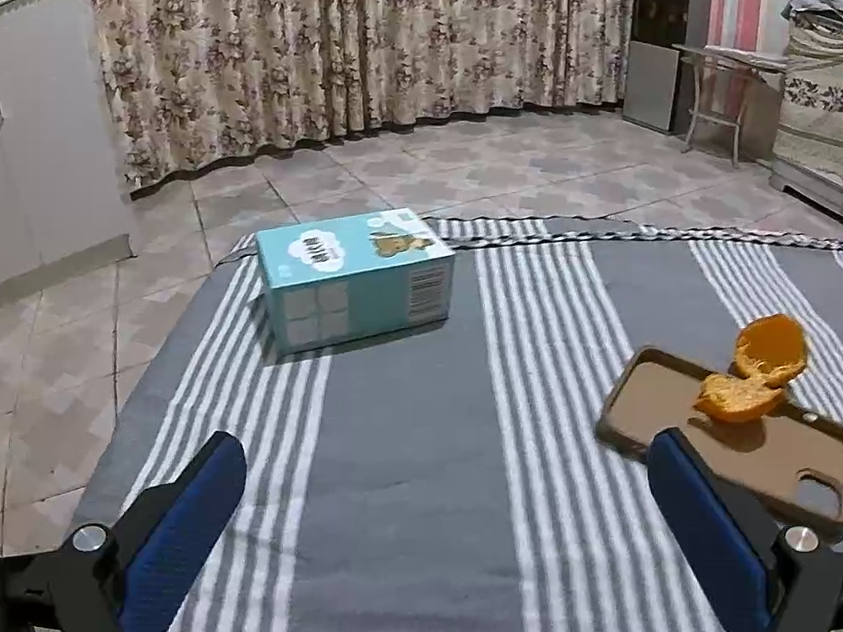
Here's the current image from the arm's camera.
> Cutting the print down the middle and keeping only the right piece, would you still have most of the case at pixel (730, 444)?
yes
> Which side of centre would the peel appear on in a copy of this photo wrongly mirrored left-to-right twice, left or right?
right
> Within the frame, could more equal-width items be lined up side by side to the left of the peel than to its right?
yes
